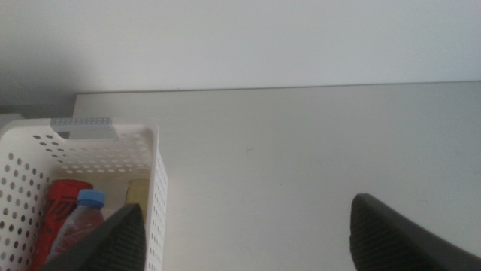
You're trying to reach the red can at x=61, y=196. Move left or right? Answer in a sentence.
Aligning the TCP with the red can at x=61, y=196 requires a shift to the left.
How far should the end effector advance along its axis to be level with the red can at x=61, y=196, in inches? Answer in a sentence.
The red can at x=61, y=196 lies ahead of the gripper tips, along the gripper axis, by 11.5 in.
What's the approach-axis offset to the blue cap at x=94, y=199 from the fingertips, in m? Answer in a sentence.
Moving straight along its axis, the tool tip reaches the level of the blue cap at x=94, y=199 after 0.272 m.
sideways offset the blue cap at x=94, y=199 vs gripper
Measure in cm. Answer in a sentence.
The lateral move that lines the hand up with the blue cap at x=94, y=199 is 18.7 cm left.
